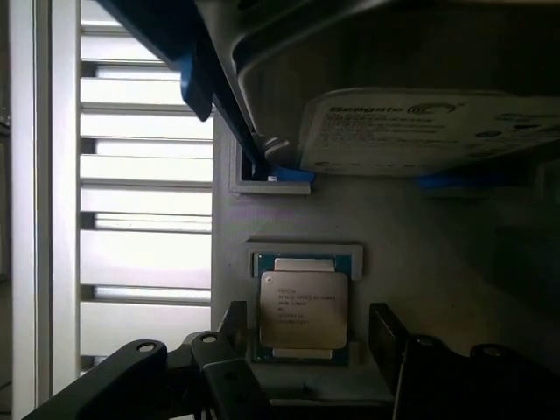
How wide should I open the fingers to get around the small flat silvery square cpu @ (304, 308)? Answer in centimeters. My estimate is 4.2 centimeters.
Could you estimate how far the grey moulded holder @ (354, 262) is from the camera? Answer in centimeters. The camera is 16.6 centimeters from the grey moulded holder @ (354, 262).
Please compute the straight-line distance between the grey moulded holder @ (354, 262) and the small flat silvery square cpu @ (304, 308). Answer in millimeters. Just about 33 millimeters.
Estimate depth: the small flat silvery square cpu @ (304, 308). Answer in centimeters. 16.4 centimeters or so.
